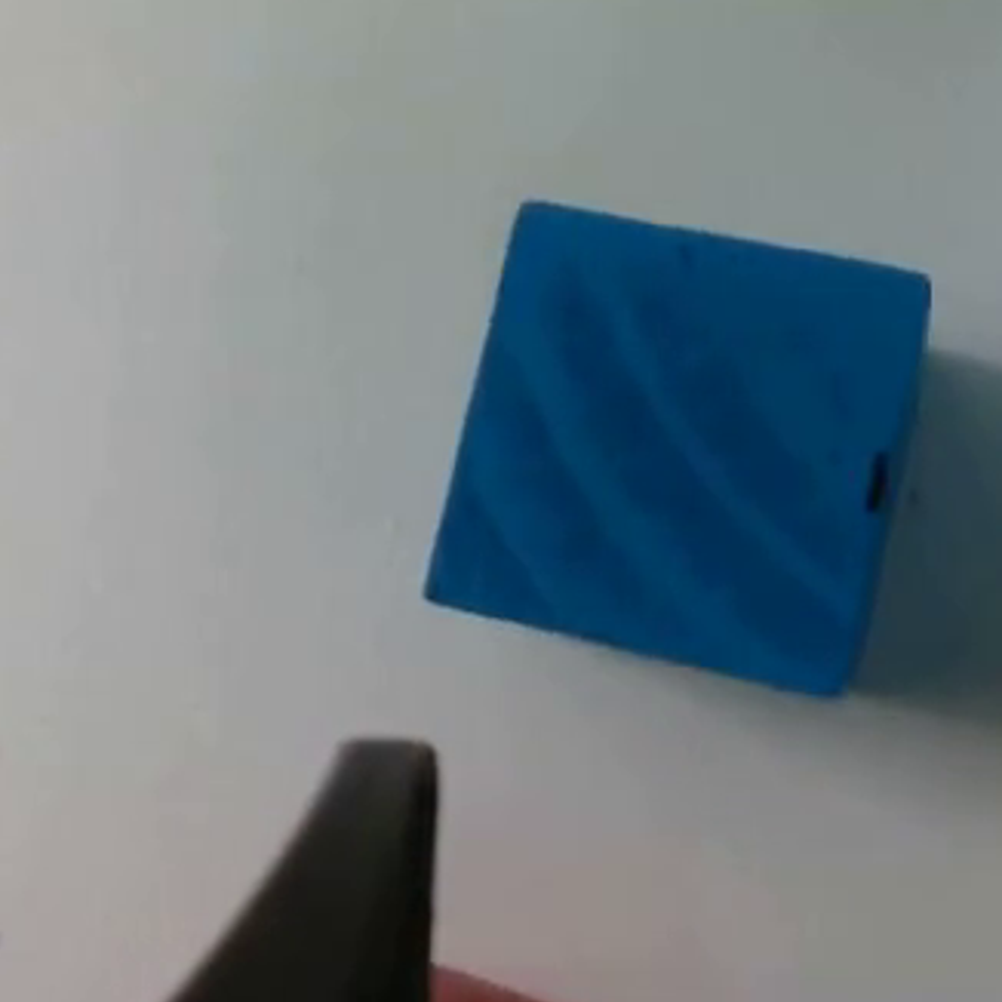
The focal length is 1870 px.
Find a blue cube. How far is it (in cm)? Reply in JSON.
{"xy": [693, 407], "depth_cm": 21.6}
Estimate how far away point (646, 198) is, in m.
0.274
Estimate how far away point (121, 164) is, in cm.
29.1
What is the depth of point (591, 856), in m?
0.257
